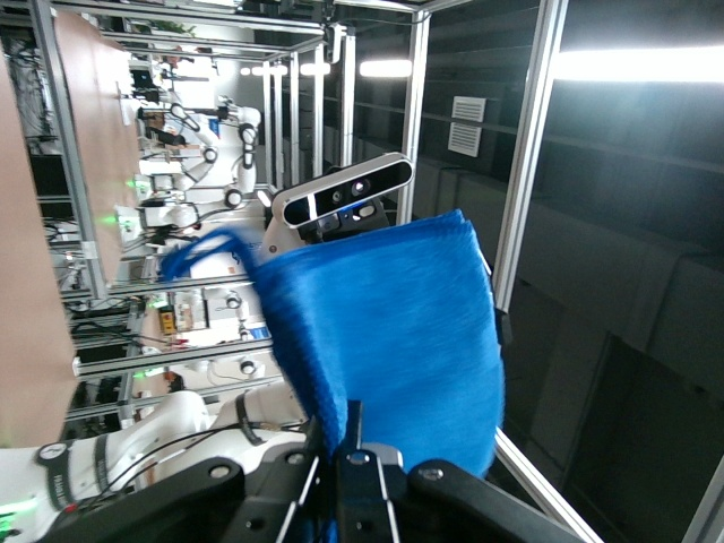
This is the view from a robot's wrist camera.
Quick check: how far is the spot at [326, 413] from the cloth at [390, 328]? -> Roughly 2.0 inches
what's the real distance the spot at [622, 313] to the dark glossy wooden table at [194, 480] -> No dark glossy wooden table in this image
